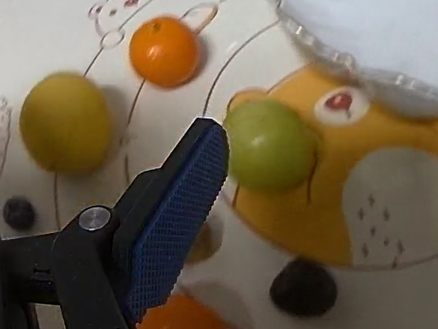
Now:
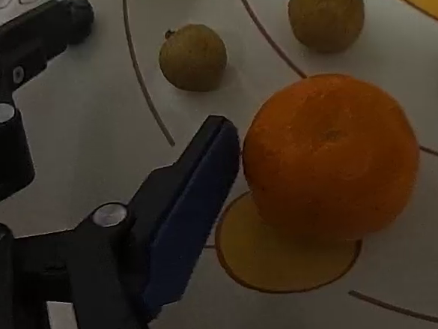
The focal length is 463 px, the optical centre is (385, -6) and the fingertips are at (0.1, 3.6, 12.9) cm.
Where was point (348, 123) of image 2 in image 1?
out of view
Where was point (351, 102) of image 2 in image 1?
[181, 318]
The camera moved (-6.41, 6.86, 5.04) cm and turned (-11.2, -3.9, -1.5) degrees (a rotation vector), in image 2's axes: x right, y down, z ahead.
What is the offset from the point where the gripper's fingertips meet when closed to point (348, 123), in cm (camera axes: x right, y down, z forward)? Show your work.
Same point in image 1: out of view, so can't triangulate
Depth ~ 10.6 cm
Right of the camera = (x - centre x) * depth / focal length = (348 - 385) * 10.6 / 463 = -0.8 cm
Down from the camera = (y - centre y) * depth / focal length = (123 - (-6)) * 10.6 / 463 = 3.0 cm
From the fingertips = (right, down, depth) - fingertips = (-0.8, 3.0, 10.6) - (0.1, 3.6, 12.9) = (-0.9, -0.6, -2.3) cm
Between the fingers? maybe
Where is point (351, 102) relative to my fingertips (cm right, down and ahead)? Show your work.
Same point in image 1: (181, 318)
Lens distortion: too large to triangulate
Depth ~ 11.1 cm
Right of the camera = (x - centre x) * depth / focal length = (351 - 385) * 11.1 / 463 = -0.8 cm
Down from the camera = (y - centre y) * depth / focal length = (102 - (-6)) * 11.1 / 463 = 2.6 cm
From the fingertips = (right, down, depth) - fingertips = (-0.8, 2.6, 11.1) - (0.1, 3.6, 12.9) = (-0.9, -1.0, -1.8) cm
Between the fingers? maybe
